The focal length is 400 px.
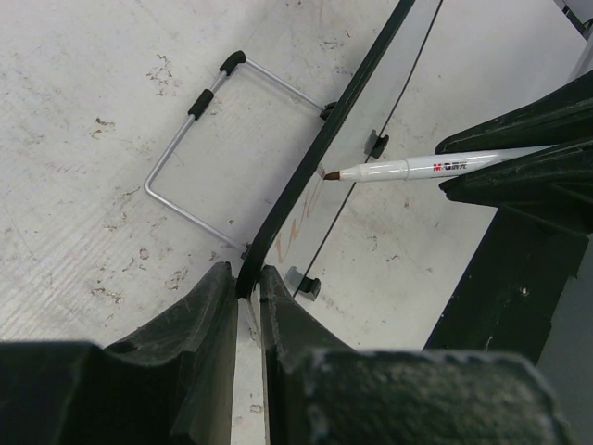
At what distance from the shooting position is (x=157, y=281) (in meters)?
0.301

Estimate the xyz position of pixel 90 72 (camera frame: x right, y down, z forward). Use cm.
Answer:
(-16.5, -12.0, 30.7)

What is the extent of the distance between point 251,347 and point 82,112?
23.0cm

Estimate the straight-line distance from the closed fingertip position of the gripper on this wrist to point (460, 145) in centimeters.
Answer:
11.1

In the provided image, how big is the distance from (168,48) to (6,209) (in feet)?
0.607

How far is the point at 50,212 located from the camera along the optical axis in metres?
0.277

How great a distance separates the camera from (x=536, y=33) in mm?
566

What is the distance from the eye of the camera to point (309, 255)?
36.0 cm

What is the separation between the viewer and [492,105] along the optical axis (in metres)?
0.503

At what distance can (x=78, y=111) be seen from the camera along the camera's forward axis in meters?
0.297

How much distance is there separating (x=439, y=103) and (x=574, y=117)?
1.021 ft

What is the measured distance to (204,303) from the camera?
9.9 centimetres

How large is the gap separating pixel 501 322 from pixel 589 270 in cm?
17.1

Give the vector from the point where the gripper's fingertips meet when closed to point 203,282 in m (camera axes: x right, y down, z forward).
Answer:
(-0.009, -0.001, -0.030)

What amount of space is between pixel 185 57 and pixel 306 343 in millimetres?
330

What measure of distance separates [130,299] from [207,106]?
172mm

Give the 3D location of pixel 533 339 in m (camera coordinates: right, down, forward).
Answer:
(0.261, 0.130, 0.464)

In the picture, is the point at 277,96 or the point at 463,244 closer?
the point at 277,96

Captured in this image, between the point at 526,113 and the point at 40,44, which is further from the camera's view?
the point at 40,44

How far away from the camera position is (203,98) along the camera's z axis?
338 mm

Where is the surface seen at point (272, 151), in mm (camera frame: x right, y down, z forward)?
(-22, -64, 363)

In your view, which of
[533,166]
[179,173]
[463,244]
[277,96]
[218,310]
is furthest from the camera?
[463,244]

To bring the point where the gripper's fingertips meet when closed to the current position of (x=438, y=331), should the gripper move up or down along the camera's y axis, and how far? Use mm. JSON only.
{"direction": "down", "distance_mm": 90}

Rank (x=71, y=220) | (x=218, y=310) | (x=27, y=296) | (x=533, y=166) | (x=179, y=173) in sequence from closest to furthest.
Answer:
(x=218, y=310) < (x=533, y=166) < (x=27, y=296) < (x=71, y=220) < (x=179, y=173)

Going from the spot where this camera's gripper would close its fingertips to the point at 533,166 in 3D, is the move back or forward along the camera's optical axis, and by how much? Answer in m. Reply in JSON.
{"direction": "forward", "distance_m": 0.022}

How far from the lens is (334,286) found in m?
0.370

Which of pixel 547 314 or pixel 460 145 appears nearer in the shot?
pixel 460 145
